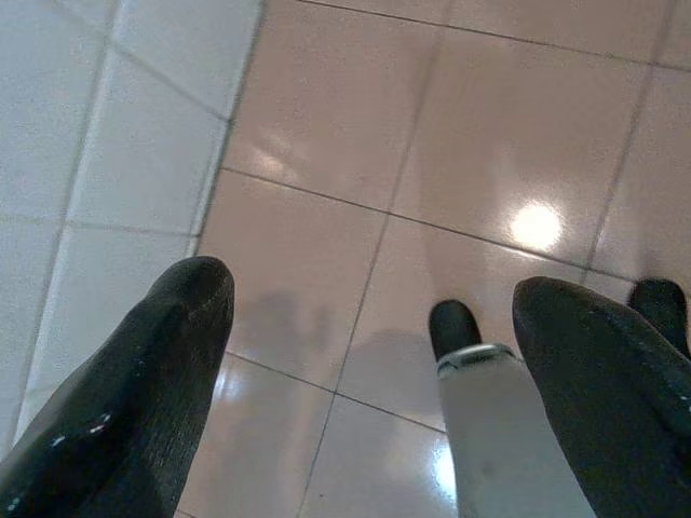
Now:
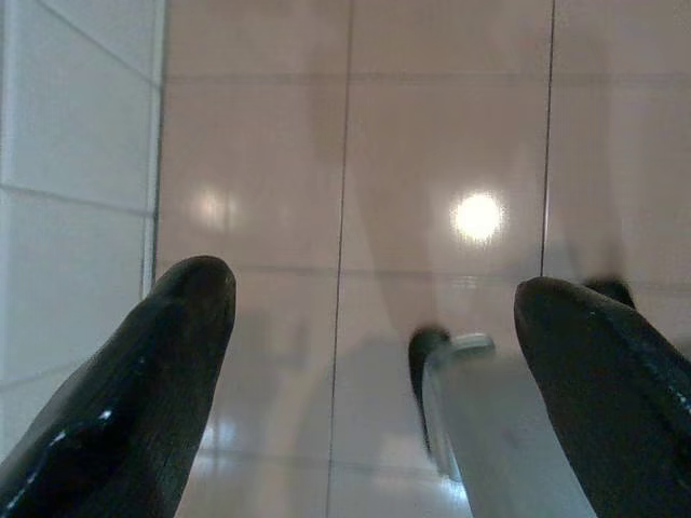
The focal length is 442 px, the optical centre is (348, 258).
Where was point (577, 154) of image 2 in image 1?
[660, 146]
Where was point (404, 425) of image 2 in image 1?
[416, 374]
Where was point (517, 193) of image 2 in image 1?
[586, 173]
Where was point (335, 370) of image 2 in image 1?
[362, 306]
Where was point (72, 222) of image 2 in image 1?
[158, 104]
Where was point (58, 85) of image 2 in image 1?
out of view
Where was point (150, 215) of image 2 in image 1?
[225, 122]
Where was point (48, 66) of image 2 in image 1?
out of view
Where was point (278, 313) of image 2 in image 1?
[321, 240]
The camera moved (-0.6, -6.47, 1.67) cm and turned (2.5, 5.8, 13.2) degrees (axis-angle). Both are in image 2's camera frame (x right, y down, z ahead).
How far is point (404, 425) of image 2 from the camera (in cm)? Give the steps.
Same point in image 1: (416, 374)
Lens distortion: small
Corrected for the turn = (416, 374) rotated by (-2.5, -5.8, -13.2) degrees = (398, 379)
Parallax in y = 379 − 425 = -46 px
Pixels from centre = 379 − 258 = 121 px
Depth = (focal length × move down − pixels from centre × move ahead) / parallax = (442 × (-6.47) − 121 × 1.67) / (-46) = (-2859.74 − 202.07) / (-46) = -3061.81 / (-46) = 66.6 cm
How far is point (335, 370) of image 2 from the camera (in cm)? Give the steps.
Same point in image 1: (362, 306)
Lens distortion: small
Corrected for the turn = (362, 306) rotated by (-2.5, -5.8, -13.2) degrees = (330, 326)
Parallax in y = 326 − 370 = -44 px
Pixels from centre = 326 − 258 = 68 px
Depth = (focal length × move down − pixels from centre × move ahead) / parallax = (442 × (-6.47) − 68 × 1.67) / (-44) = (-2859.74 − 113.56) / (-44) = -2973.3 / (-44) = 67.6 cm
